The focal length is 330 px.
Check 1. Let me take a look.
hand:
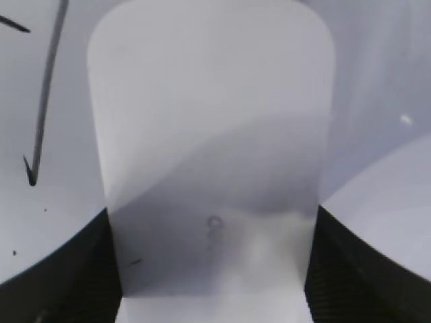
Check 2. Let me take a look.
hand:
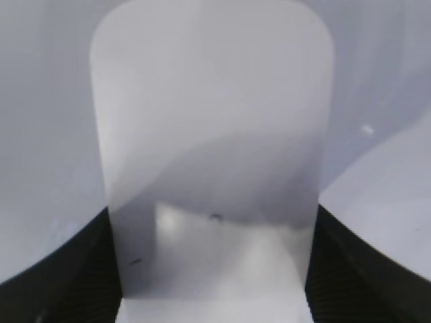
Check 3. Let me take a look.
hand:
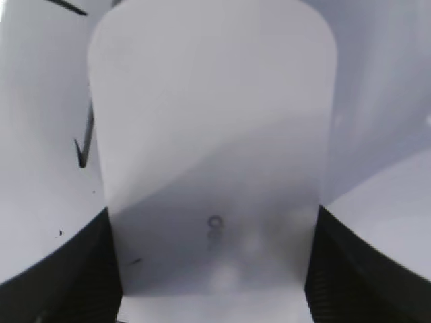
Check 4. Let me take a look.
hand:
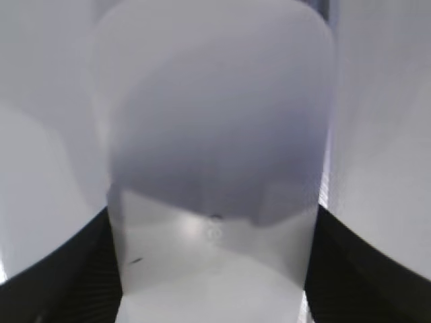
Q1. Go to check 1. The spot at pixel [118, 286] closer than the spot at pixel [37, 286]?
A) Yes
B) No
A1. B

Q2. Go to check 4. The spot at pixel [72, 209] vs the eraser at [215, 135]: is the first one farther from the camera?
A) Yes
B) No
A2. A

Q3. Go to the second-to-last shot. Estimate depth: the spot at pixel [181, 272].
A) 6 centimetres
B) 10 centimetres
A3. B

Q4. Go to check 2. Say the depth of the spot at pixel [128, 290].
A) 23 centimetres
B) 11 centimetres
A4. B

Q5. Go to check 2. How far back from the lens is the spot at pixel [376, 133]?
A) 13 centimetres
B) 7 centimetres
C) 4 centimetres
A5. A

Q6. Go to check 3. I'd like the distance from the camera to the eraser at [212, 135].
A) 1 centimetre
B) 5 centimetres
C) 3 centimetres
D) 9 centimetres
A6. D

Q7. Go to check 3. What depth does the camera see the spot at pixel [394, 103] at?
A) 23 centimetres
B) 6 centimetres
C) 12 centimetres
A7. C

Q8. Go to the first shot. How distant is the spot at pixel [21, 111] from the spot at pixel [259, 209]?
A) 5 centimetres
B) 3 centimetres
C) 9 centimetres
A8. C

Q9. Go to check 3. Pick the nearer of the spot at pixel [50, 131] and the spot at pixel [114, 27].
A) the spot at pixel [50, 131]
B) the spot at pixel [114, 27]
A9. B

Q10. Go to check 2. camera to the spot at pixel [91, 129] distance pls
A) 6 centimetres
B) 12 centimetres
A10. B

